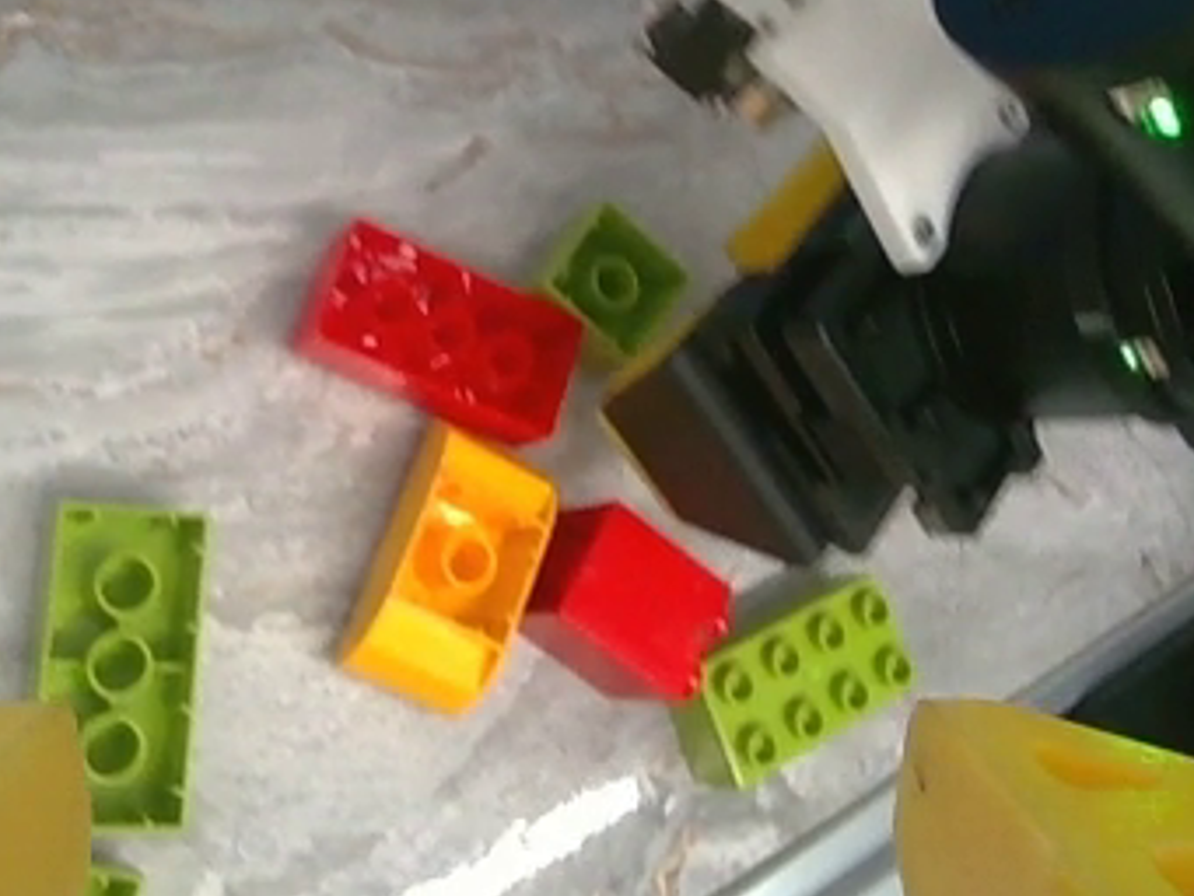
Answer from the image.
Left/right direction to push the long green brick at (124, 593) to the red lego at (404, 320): right.
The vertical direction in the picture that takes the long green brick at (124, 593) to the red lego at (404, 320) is up.
